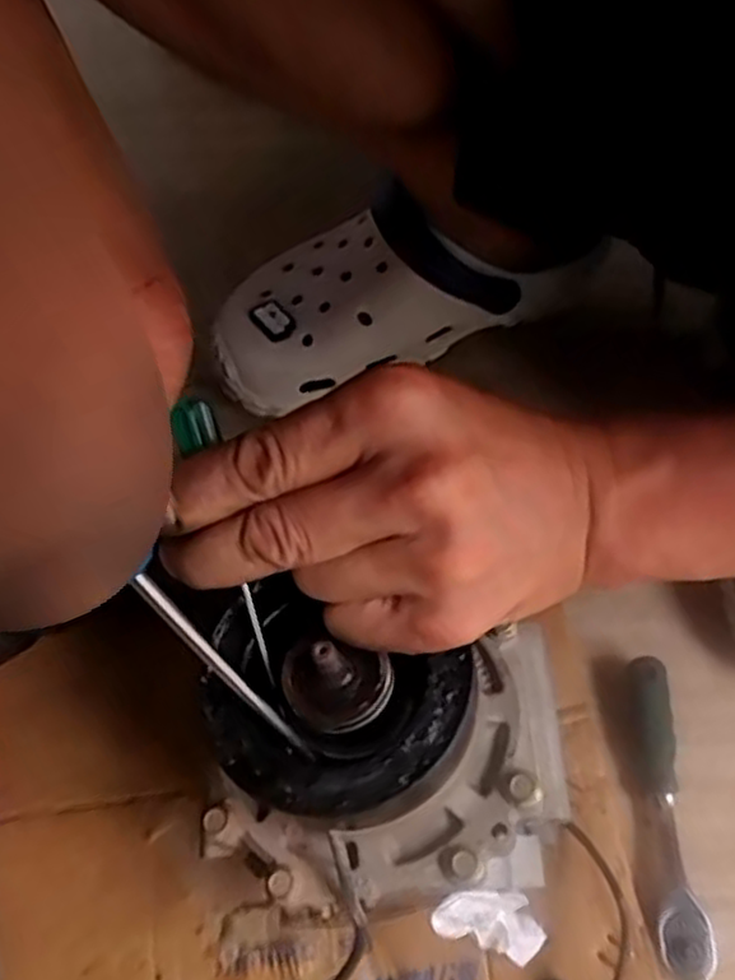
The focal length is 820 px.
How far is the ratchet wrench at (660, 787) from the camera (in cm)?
39.9
